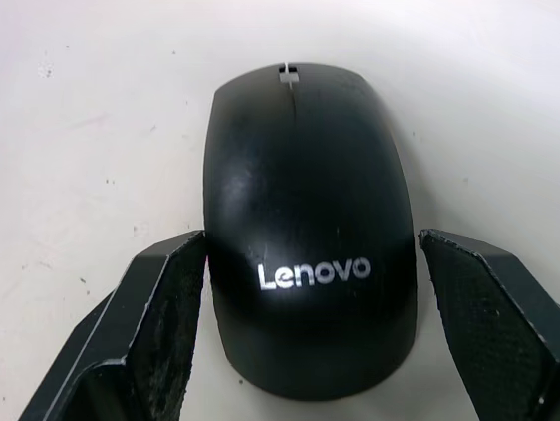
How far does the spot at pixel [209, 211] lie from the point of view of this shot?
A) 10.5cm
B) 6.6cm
A)
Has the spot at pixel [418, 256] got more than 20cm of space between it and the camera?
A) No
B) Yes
A)
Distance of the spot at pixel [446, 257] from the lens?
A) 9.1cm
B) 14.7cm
A)
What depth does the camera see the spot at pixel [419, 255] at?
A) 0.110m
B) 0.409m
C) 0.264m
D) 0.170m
A)
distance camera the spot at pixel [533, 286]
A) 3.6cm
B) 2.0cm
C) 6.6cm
C)
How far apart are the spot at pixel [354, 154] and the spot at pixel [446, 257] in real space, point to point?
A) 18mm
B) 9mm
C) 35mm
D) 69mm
C)
